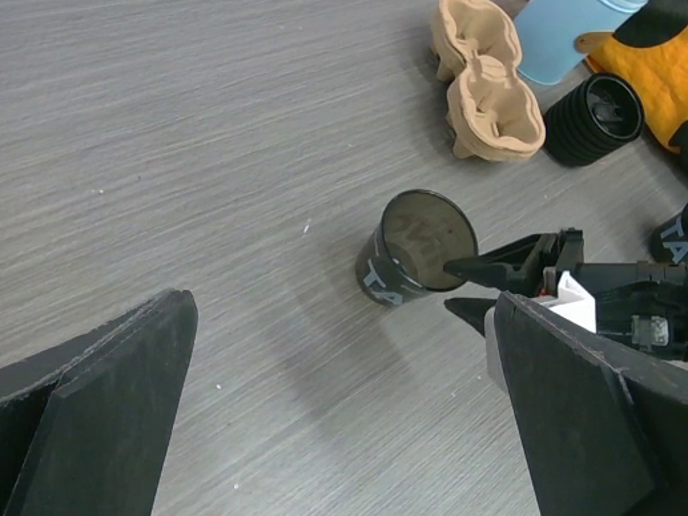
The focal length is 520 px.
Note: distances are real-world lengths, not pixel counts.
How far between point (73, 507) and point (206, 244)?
1.220ft

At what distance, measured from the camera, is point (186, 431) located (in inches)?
15.39

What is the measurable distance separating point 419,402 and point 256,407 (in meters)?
0.145

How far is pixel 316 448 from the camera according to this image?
41.9 centimetres

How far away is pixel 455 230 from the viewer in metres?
0.446

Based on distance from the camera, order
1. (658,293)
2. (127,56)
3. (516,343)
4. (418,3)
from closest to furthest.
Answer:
(516,343) < (658,293) < (127,56) < (418,3)

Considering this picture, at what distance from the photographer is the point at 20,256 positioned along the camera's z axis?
0.393 m

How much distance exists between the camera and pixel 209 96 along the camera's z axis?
0.502 meters

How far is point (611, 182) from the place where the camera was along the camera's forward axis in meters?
0.674

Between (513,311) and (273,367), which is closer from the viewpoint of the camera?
(513,311)

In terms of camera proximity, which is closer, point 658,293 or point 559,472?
point 559,472

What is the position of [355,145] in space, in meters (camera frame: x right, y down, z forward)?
(0.013, -0.118, 0.544)

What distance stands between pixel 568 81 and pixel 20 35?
66.4 cm

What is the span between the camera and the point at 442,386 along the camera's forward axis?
0.478 metres

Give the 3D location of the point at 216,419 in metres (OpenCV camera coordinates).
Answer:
(-0.096, 0.122, 0.401)

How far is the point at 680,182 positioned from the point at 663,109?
11.3 cm

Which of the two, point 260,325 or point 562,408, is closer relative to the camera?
point 562,408

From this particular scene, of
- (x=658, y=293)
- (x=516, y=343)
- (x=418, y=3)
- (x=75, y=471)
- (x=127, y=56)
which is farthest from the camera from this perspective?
(x=418, y=3)

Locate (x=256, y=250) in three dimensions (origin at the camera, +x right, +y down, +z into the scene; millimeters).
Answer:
(-77, -7, 462)

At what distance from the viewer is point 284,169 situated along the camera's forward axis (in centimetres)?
50.2

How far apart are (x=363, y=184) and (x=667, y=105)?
0.465m

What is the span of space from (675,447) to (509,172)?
578mm

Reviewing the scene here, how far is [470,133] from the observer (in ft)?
1.735
